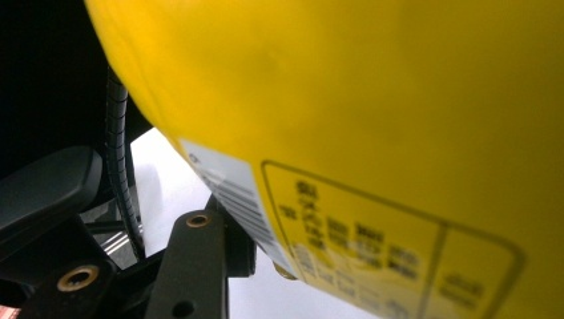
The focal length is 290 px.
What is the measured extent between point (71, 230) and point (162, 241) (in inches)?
4.39

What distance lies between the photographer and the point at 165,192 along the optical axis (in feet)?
0.964

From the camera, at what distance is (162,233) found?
263mm

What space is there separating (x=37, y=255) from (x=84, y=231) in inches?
1.68

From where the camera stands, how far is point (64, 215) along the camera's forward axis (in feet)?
0.808

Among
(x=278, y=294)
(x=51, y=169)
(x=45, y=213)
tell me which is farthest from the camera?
(x=51, y=169)

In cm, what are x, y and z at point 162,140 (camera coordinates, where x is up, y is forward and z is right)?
(2.3, 35.0, -14.4)

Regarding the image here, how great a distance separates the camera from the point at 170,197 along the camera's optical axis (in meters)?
0.286

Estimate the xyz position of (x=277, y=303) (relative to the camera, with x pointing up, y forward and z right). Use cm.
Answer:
(-9.4, 18.6, -0.3)

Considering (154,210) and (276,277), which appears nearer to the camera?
(276,277)

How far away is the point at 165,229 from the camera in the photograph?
0.264 metres

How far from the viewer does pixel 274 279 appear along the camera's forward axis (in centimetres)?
19.7

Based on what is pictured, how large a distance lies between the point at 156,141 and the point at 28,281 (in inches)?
7.14

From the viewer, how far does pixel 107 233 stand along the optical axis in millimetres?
1300

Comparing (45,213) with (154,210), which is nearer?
(45,213)

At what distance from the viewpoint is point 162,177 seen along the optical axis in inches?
12.17

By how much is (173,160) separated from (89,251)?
0.458ft
